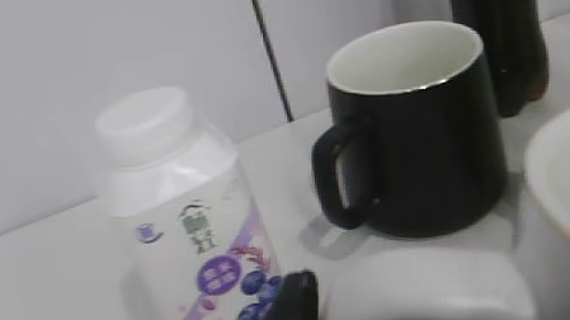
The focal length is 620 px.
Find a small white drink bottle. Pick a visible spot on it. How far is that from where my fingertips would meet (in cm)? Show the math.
Where the fingertips would meet: at (330, 317), depth ≈ 12.0 cm
Small white drink bottle: at (187, 224), depth ≈ 24.8 cm
Forward = object depth - fingertip depth = 24.8 - 12.0 = 12.8 cm
Right of the fingertips ≈ -5.5 cm
Down from the fingertips ≈ -0.3 cm
Distance = √(forward² + right² + down²) = √(12.8² + (-5.5)² + (-0.3)²) = 13.9 cm
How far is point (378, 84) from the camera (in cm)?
34.5
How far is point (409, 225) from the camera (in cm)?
31.9
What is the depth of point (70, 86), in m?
0.402
